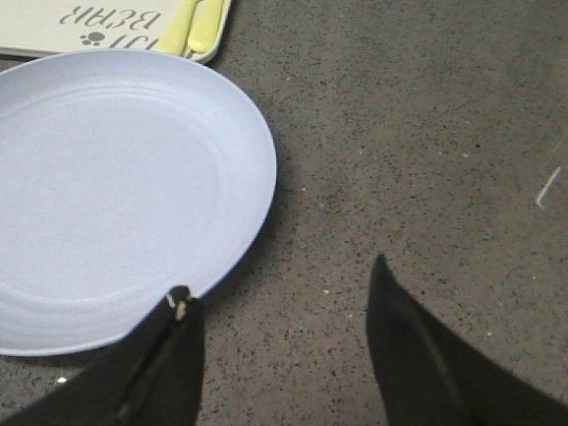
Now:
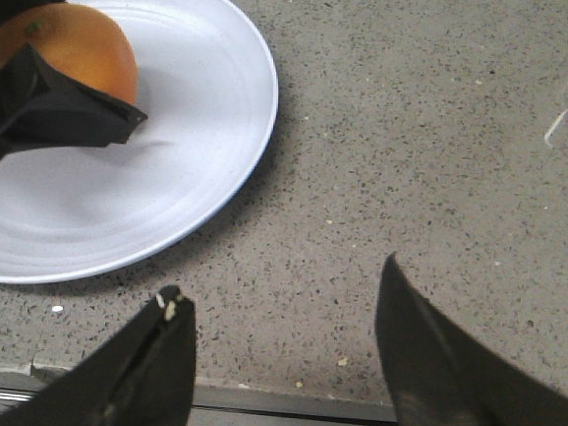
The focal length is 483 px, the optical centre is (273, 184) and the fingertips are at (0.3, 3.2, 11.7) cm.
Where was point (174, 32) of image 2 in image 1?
[180, 109]
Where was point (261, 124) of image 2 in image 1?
[261, 196]
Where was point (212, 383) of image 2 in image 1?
out of view
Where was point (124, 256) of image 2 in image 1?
[126, 328]
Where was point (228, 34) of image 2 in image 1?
[229, 111]
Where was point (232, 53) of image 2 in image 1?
[233, 128]
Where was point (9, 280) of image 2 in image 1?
[15, 353]
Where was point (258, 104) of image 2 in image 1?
[258, 177]
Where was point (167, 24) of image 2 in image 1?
[174, 101]
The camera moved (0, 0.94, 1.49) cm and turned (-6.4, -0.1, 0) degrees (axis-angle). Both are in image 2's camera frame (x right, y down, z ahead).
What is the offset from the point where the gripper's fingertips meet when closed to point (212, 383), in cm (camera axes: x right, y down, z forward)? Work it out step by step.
Match in image 1: out of view, so can't triangulate
Depth by eye ≈ 21.8 cm
Right of the camera = (x − centre x) × depth / focal length = (212 − 273) × 21.8 / 483 = -2.8 cm
Down from the camera = (y − centre y) × depth / focal length = (383 − 184) × 21.8 / 483 = 9.0 cm
From the fingertips = (right, down, depth) − fingertips = (-2.8, 9.0, 21.8) − (0.3, 3.2, 11.7) = (-3.1, 5.8, 10.1) cm
Between the fingers? no
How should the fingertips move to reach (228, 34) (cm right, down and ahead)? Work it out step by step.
Match in image 1: (229, 111)
Lens distortion: small
Without the rotation = (229, 111) rotated by (6.4, 0.1, 0) degrees = (229, 55)
Disparity in y = 55 − 34 = 21 px
Pixels from centre = 55 − 184 = -129 px
Depth = (focal length × move down − pixels from centre × move ahead) / disparity = (483 × 0.94 − (-129) × 1.49) / 21 = (454.02 − (-192.21)) / 21 = 646.23 / 21 = 30.8 cm
Right of the camera = (x − centre x) × depth / focal length = (228 − 273) × 30.8 / 483 = -2.9 cm
Down from the camera = (y − centre y) × depth / focal length = (34 − 184) × 30.8 / 483 = -9.6 cm
From the fingertips = (right, down, depth) − fingertips = (-2.9, -9.6, 30.8) − (0.3, 3.2, 11.7) = (-3.2, -12.8, 19.1) cm
Between the fingers? no
